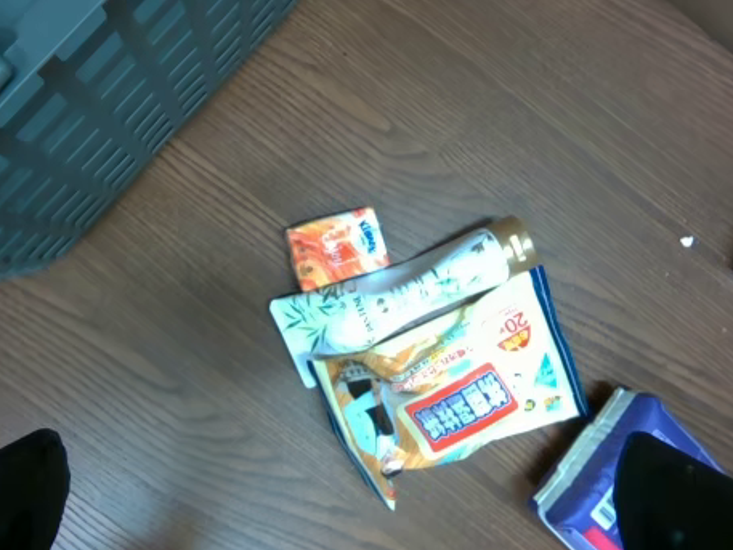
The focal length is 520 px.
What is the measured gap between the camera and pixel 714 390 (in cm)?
49.2

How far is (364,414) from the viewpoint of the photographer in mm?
383

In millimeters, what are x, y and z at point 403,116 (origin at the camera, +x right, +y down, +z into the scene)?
(31, -138, 457)

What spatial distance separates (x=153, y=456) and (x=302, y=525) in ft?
0.450

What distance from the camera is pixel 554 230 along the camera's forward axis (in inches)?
18.67

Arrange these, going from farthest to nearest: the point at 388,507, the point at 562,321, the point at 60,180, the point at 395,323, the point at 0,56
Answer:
1. the point at 562,321
2. the point at 388,507
3. the point at 395,323
4. the point at 60,180
5. the point at 0,56

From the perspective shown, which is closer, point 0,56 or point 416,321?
point 0,56

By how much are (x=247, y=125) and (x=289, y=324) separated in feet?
0.563

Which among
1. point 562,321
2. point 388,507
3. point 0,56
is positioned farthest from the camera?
point 562,321

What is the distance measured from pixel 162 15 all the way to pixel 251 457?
1.097ft

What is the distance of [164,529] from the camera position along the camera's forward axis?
41.7 centimetres

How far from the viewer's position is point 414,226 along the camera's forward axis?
1.493 feet

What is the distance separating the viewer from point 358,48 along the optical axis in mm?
453

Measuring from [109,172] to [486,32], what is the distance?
342mm

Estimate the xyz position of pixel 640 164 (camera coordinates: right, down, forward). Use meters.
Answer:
(0.249, -0.101, 0.489)

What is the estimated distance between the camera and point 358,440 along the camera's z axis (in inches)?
15.10

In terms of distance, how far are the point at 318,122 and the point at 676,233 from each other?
0.340m

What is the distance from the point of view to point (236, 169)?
1.423ft

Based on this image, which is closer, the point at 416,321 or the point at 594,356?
the point at 416,321

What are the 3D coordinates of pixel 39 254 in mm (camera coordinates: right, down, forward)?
(-232, -15, 353)

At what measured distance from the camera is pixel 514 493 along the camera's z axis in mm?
462

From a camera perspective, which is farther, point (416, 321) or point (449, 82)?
point (449, 82)

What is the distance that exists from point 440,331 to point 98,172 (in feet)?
0.916
